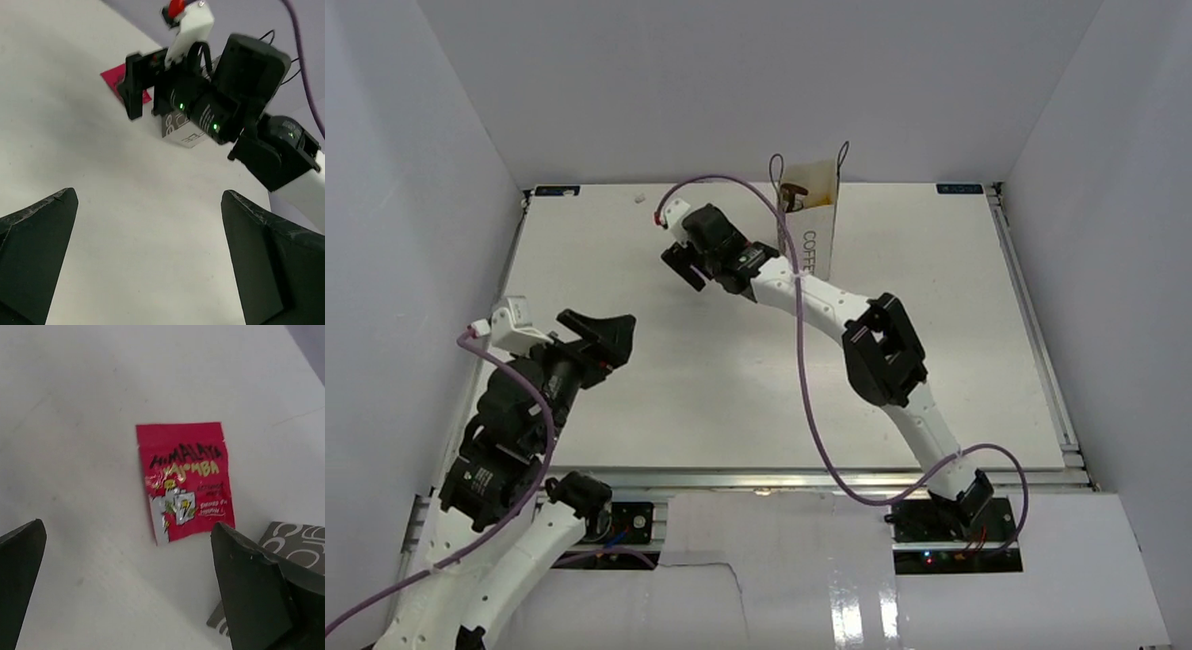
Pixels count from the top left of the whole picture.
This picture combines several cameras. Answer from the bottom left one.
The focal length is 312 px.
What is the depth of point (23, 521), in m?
0.234
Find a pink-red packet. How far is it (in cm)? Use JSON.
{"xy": [186, 480], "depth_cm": 27.6}
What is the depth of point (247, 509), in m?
0.315
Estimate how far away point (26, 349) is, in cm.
24.0
